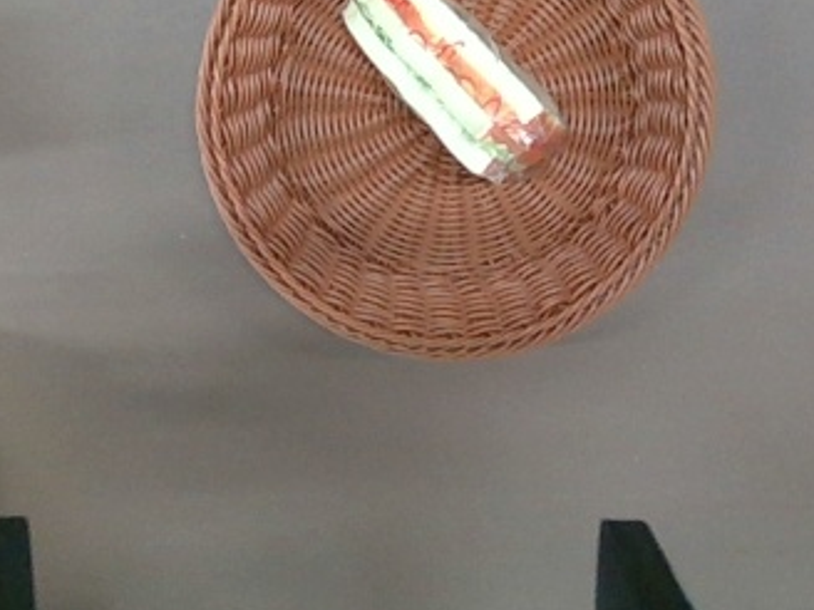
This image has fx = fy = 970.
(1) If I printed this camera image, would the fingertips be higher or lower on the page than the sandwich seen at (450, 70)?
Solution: lower
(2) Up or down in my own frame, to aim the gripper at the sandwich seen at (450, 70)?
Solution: up
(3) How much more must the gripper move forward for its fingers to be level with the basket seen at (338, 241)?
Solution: 0.443 m
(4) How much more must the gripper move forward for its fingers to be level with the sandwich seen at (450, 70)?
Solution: 0.349 m
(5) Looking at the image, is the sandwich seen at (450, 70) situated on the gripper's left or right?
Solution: right
